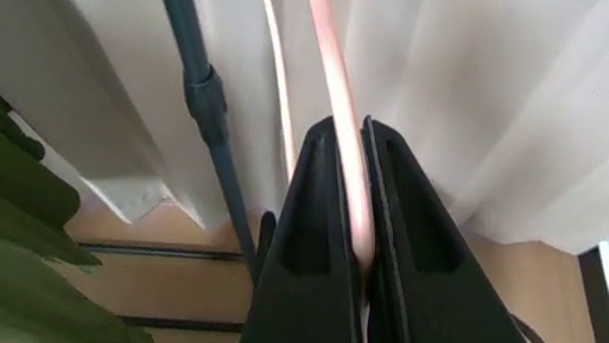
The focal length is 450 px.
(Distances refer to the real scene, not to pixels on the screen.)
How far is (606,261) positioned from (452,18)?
919mm

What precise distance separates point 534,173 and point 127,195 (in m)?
0.875

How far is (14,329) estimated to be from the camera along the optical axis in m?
0.415

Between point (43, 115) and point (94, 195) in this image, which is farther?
point (94, 195)

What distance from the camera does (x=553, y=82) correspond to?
0.611 metres

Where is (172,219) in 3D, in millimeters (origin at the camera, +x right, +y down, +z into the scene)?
(-325, 118, 1136)

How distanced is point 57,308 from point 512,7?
601 mm

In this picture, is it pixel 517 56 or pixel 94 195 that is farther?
pixel 94 195

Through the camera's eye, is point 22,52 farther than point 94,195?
No

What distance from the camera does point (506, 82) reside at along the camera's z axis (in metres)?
0.632

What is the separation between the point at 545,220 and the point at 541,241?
174 millimetres

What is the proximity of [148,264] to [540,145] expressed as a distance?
0.887m

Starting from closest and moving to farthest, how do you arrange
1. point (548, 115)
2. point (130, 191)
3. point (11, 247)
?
point (11, 247) → point (548, 115) → point (130, 191)

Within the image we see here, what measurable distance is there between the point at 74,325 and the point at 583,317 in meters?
1.170

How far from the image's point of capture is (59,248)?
0.591 m

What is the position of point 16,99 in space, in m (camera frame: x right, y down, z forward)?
(-0.419, -0.105, 0.664)

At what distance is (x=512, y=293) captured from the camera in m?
1.152

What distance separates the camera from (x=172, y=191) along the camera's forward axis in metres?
1.076

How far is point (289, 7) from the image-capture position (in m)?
0.510

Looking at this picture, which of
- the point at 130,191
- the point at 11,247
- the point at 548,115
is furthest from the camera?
the point at 130,191

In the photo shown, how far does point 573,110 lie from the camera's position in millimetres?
660

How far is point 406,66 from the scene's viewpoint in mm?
614

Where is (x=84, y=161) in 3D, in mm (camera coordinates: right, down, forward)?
(-422, -20, 881)
